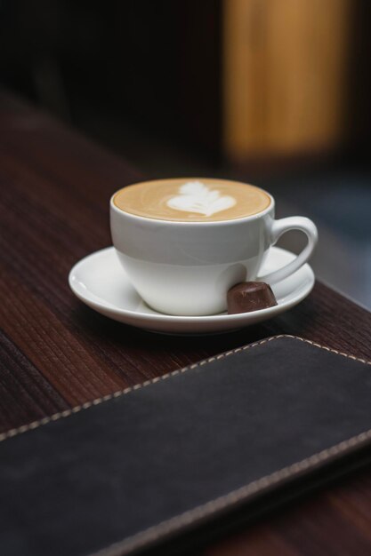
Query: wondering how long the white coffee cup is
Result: ~11.0 centimeters
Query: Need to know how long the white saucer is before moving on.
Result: ~14.1 centimeters
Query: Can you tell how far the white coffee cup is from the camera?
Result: ~65.9 centimeters
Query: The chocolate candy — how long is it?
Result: ~2.7 centimeters
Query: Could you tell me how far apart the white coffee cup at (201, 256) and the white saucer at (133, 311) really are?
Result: ~5.8 centimeters
